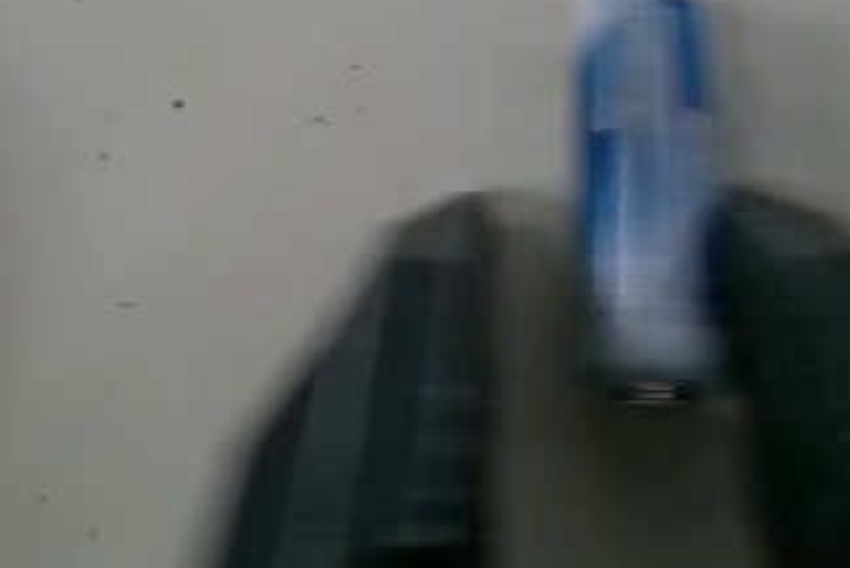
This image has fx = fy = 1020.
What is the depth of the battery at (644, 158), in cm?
9.9
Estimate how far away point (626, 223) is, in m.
0.092
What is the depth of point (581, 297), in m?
0.102
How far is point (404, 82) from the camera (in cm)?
11.3
